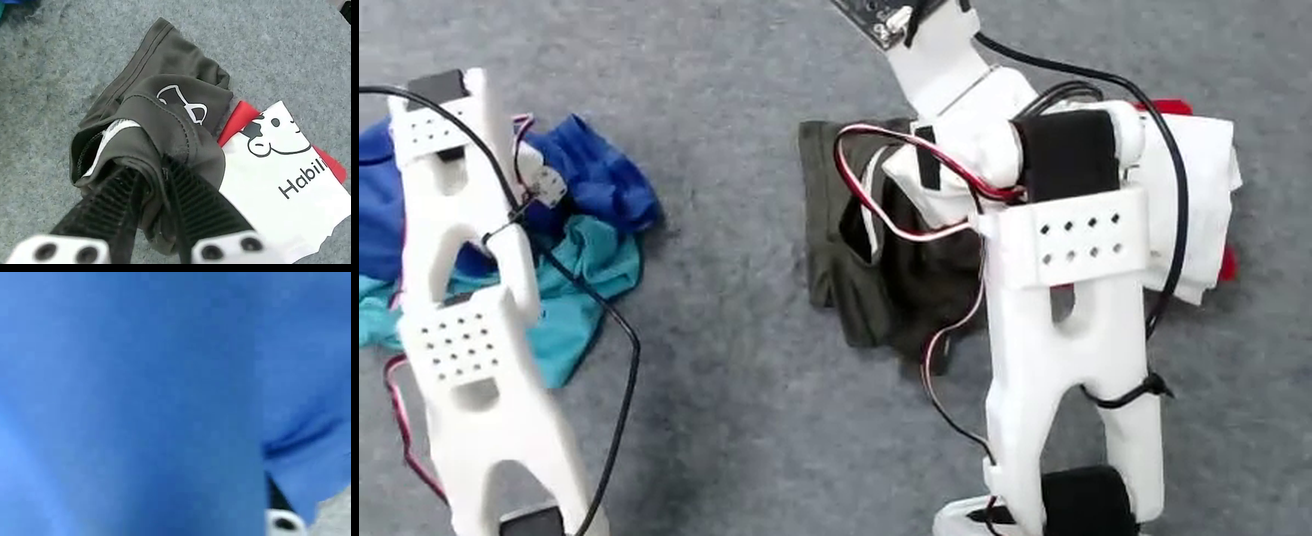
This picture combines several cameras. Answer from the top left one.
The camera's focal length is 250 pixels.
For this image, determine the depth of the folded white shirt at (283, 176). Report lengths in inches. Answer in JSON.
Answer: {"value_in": 11.8}
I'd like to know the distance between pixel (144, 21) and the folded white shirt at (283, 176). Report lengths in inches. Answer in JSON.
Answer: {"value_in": 9.6}
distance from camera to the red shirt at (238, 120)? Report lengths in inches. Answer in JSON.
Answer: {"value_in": 12.3}
